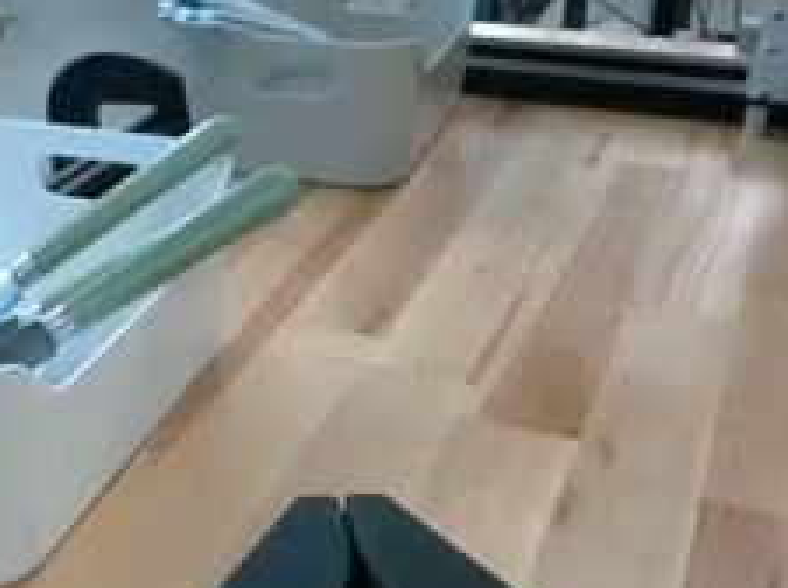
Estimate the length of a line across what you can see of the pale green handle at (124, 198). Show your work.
Real span ≈ 9.8 cm
Opposite edges: (28, 266), (235, 122)
Span in pixels = √((235 − 28)² + (266 − 122)²) = 252 px
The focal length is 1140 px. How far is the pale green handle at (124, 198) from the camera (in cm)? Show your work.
Depth = focal length × real span / span in pixels = 1140 × 9.8 / 252 = 44.3 cm
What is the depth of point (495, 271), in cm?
52.9
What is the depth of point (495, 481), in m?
0.39
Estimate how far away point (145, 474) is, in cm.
40.0
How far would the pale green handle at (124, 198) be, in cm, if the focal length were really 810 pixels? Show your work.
Depth = focal length × real span / span in pixels = 810 × 9.8 / 252 = 31.5 cm
